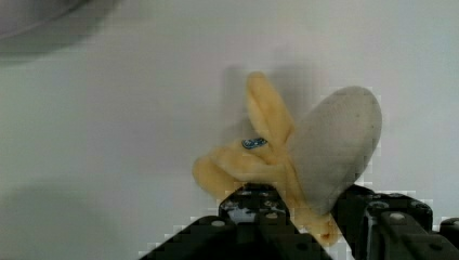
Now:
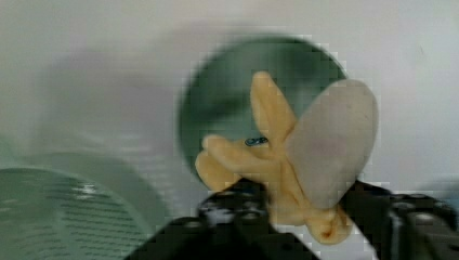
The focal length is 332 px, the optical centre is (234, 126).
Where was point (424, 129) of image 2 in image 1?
out of view
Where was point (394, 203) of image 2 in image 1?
on the gripper
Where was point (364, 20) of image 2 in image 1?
out of view
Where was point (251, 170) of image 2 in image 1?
moved
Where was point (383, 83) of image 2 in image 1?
out of view
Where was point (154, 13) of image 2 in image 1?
out of view
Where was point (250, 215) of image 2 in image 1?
on the gripper
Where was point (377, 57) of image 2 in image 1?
out of view
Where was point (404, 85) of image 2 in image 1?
out of view
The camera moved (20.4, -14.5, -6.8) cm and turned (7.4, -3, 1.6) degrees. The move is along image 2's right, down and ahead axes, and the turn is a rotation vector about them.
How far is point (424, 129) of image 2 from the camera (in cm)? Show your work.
Match in image 1: out of view, so can't triangulate
Depth by eye: about 27.5 cm
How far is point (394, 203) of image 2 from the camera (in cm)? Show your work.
Match in image 1: it moves with the camera, so can't triangulate
Depth by eye: about 12.7 cm
